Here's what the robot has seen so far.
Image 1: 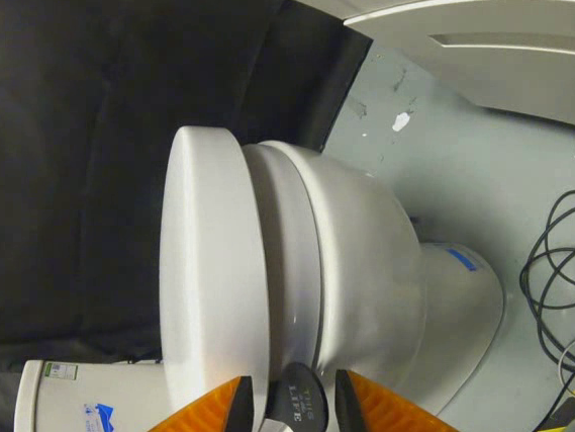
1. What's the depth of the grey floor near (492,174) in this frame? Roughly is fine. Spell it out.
forty-five centimetres
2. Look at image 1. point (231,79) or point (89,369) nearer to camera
point (89,369)
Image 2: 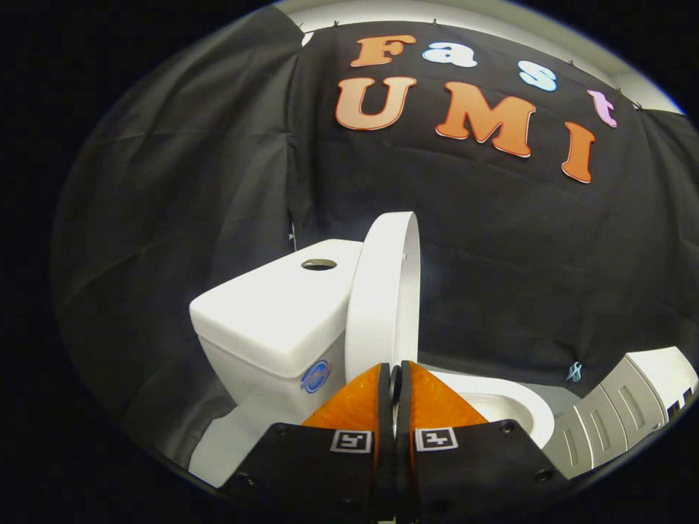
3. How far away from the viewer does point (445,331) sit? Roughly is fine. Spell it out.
one hundred two centimetres
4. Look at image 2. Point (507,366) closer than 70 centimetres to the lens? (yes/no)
no
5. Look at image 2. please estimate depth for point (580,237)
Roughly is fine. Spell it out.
sixty-seven centimetres
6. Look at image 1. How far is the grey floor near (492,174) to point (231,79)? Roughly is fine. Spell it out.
seventy-two centimetres
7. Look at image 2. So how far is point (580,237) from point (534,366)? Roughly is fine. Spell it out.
eighty-two centimetres
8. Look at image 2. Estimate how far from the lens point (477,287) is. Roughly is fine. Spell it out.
ninety-one centimetres
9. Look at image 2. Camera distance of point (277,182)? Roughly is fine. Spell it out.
one hundred three centimetres
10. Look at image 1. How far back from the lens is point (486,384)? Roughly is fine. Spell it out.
thirty-five centimetres
